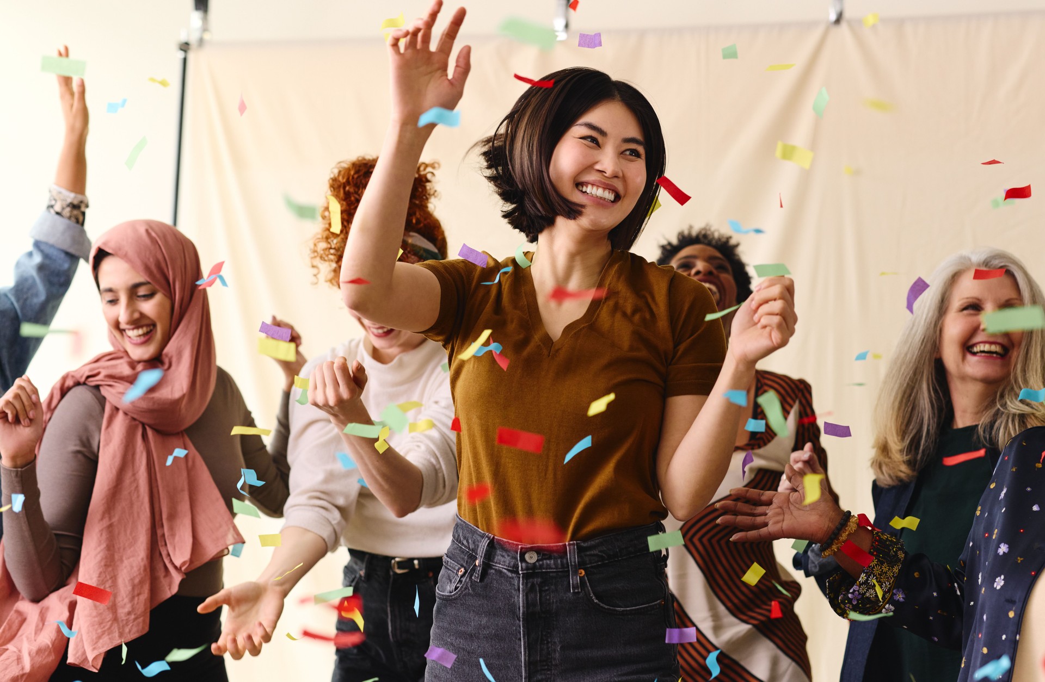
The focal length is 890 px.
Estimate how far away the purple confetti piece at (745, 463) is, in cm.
185.1
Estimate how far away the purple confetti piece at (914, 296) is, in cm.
216.3
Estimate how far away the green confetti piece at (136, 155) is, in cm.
237.3
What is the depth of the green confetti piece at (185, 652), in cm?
171.9
